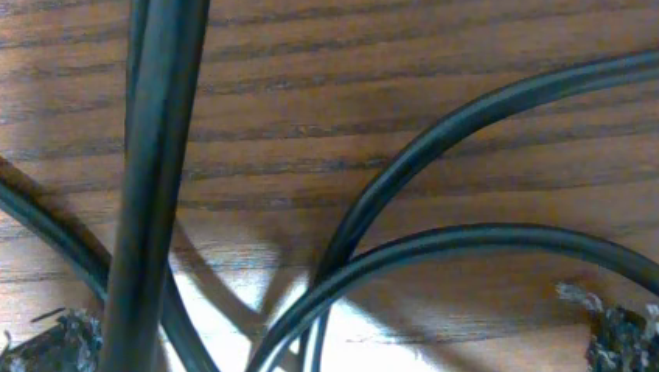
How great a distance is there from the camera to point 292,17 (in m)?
0.082

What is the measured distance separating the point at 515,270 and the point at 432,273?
0.60 inches

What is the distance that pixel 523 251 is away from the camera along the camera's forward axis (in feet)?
0.301

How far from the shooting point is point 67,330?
0.299 feet

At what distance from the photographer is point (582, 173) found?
88 millimetres

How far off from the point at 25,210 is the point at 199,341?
0.039 metres

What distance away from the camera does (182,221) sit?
9.1 centimetres

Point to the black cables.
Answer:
[509,231]

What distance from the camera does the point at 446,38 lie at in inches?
3.25

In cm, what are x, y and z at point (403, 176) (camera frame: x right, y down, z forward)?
(1.3, -0.2, 8.7)

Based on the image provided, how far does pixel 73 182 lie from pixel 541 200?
0.273 ft

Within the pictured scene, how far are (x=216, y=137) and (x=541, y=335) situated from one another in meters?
0.071

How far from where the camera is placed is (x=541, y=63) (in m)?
0.083

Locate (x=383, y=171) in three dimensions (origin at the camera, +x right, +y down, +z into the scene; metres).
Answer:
(0.009, -0.002, 0.088)

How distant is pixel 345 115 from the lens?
8.6 cm
